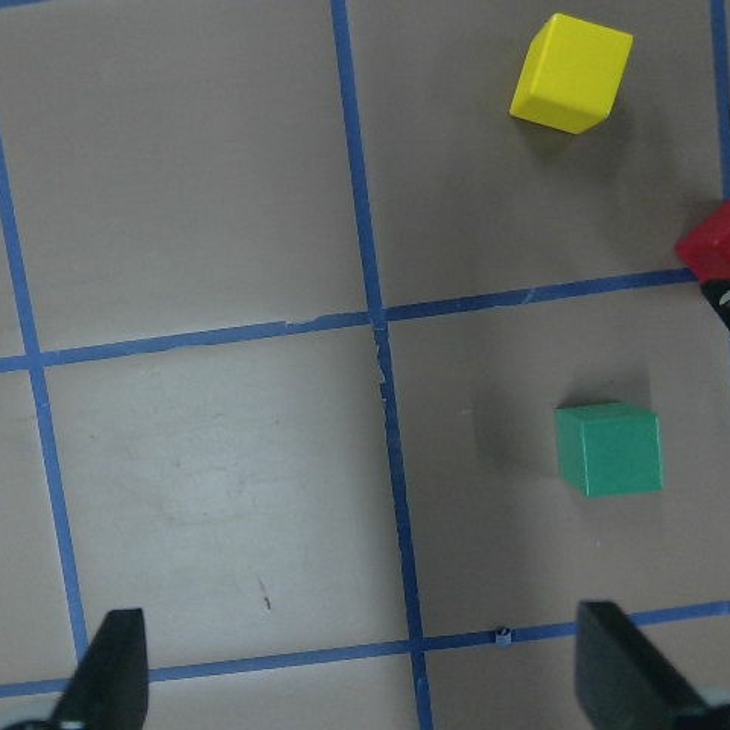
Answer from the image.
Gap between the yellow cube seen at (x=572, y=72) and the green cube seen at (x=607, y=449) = 17.7 cm
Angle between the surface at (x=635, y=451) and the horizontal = 2 deg
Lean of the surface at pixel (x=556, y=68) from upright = 84 deg
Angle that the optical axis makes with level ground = 83 deg
